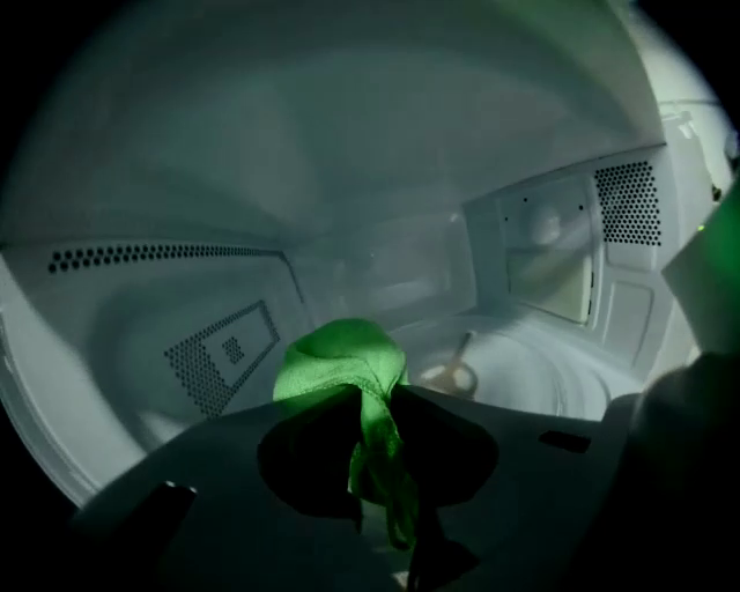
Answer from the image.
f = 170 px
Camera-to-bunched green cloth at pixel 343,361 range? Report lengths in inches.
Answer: 4 in
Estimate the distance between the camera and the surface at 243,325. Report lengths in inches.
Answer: 6 in
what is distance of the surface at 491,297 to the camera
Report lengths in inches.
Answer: 9 in
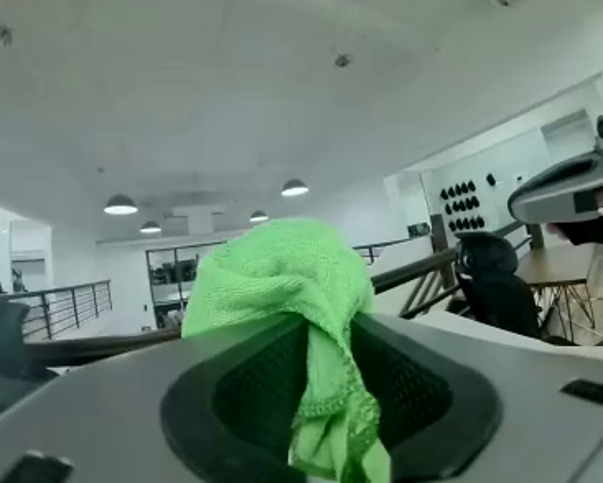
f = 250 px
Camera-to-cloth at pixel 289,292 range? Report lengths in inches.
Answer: 4 in
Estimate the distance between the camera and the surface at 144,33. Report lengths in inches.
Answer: 71 in
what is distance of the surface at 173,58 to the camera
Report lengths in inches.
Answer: 88 in
